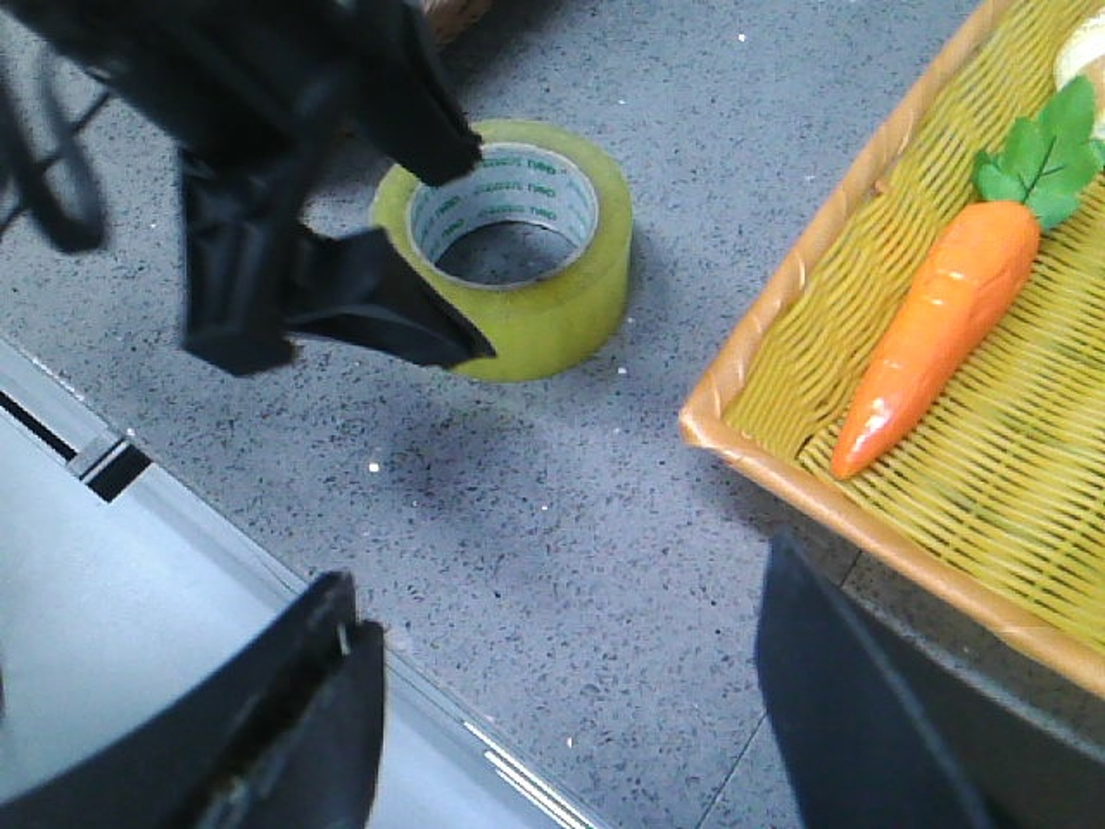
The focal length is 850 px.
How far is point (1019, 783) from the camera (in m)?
0.064
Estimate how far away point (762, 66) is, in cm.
46.7
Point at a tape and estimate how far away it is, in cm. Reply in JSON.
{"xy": [543, 177], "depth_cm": 38.7}
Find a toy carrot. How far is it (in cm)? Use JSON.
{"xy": [972, 275], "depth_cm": 33.6}
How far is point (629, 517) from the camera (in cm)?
33.5
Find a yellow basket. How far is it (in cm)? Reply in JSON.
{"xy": [985, 508], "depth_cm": 32.2}
